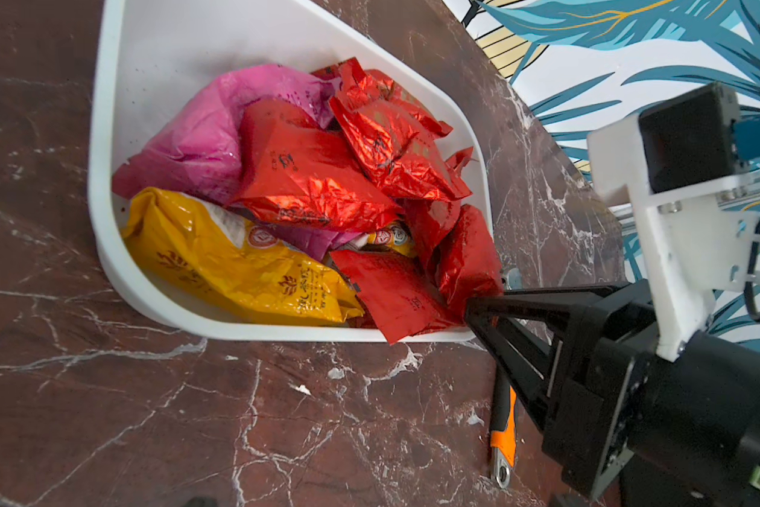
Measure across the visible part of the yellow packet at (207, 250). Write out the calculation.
Physical size ≈ 9.9 cm
Edge pixels: (130, 214), (349, 317)
Apparent size = √((349 - 130)² + (317 - 214)²) = 242 px
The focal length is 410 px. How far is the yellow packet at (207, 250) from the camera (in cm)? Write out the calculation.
Depth = focal length · physical size / apparent size = 410 · 9.9 / 242 = 16.8 cm
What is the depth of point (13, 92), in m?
0.173
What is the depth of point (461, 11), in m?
0.487
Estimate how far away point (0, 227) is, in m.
0.163
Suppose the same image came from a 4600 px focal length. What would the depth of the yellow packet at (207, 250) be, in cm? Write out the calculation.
Depth = focal length · physical size / apparent size = 4600 · 9.9 / 242 = 188.2 cm
